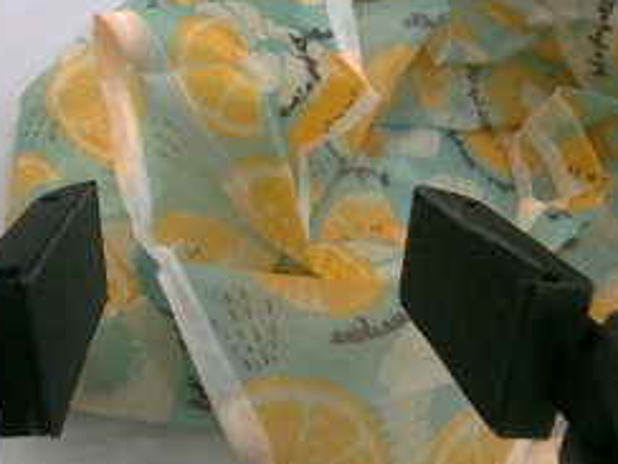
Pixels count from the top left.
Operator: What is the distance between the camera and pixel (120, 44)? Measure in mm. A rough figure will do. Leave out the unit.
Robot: 131
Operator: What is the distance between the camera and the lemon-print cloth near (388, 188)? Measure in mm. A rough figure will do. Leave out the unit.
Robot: 211
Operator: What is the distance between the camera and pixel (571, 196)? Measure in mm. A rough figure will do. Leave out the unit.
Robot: 226
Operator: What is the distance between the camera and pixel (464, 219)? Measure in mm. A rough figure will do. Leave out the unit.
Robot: 97
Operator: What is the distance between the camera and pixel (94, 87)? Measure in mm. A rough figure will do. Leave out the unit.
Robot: 178
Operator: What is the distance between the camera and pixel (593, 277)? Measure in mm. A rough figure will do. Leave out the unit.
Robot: 210
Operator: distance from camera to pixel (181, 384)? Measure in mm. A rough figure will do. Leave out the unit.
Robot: 140
